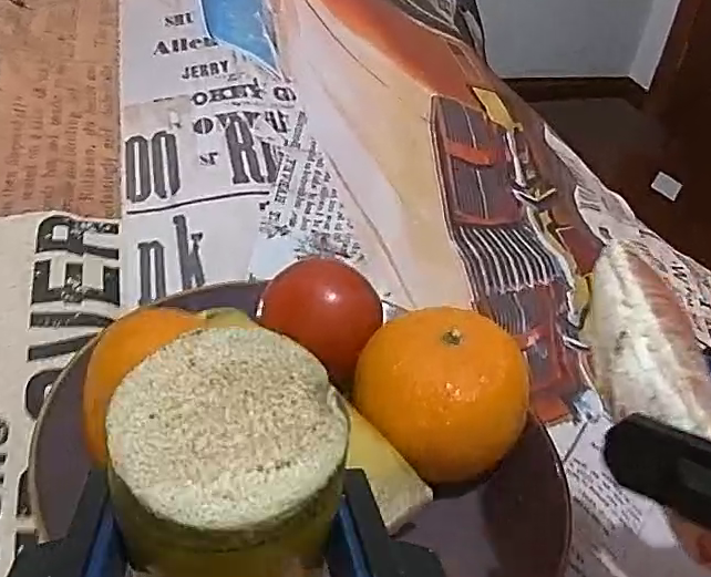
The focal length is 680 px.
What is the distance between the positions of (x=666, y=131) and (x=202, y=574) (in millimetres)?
2290

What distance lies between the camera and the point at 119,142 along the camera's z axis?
371 mm

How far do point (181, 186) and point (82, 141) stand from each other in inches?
2.80

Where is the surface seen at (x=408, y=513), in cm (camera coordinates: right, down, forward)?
(1.8, 6.9, 20.2)

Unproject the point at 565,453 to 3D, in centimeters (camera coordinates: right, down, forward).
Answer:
(9.0, 6.7, 27.2)

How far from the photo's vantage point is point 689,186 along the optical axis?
1807 mm

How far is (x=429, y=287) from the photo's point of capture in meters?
0.327

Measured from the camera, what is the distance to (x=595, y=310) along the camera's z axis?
0.570 ft

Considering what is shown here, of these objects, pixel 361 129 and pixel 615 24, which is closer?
pixel 361 129

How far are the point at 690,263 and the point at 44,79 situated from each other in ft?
1.386

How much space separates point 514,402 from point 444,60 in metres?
0.330

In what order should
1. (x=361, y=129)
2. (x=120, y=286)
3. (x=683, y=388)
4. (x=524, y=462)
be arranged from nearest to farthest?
(x=683, y=388), (x=524, y=462), (x=120, y=286), (x=361, y=129)

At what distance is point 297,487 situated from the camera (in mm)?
92

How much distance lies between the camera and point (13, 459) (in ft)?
0.714

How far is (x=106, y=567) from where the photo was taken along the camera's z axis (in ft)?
0.286

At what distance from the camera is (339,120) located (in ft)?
1.328

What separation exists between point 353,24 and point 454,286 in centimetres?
24.4

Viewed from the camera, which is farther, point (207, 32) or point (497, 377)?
point (207, 32)

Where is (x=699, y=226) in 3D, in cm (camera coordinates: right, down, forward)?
(92.9, -16.9, 165.7)

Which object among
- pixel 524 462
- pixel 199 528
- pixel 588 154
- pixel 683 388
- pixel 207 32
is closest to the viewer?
pixel 199 528

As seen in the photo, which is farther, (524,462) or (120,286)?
(120,286)

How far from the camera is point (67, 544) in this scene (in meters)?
0.087
